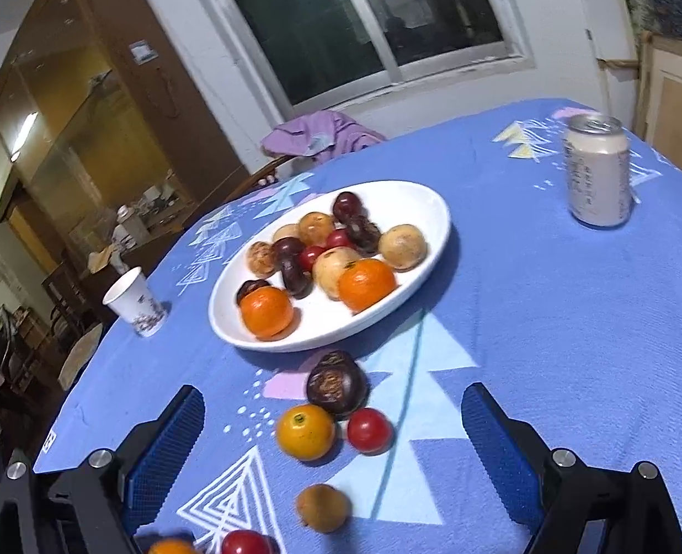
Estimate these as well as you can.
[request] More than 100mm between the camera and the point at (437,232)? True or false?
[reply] True.
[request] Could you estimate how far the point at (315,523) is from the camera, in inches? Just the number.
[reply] 5.8
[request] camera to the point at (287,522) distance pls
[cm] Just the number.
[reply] 16.8
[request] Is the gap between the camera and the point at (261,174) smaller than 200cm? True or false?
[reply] True.
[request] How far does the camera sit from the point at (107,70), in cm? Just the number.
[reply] 90.8
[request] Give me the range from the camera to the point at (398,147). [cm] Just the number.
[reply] 54.9
